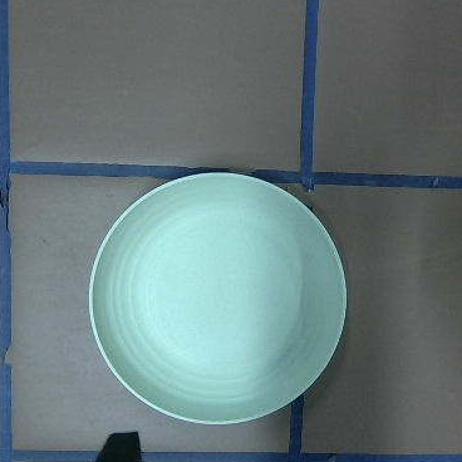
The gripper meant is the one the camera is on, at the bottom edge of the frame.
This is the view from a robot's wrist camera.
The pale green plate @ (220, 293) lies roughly 32.5 cm from the fingertips.
